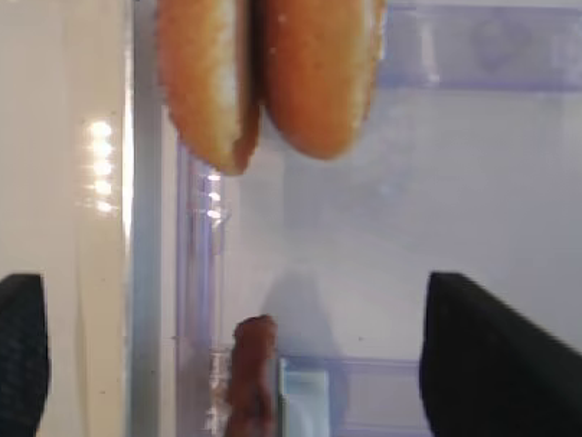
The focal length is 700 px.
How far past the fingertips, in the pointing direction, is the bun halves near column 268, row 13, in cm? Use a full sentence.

To be level with the bun halves near column 268, row 13, the gripper must still advance 11.1 cm.

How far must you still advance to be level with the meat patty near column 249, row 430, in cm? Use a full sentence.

Ignoring sideways offset, the meat patty near column 249, row 430 is ahead of the fingertips along the approach axis by 6.4 cm.

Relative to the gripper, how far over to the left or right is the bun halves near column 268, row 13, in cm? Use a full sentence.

Relative to the jaws, the side-to-side position of the bun halves near column 268, row 13 is 1.1 cm to the right.

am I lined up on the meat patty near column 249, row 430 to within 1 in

no

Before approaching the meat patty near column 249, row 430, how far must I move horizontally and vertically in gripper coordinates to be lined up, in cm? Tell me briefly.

Move 0.5 cm to the right and 8.1 cm down.

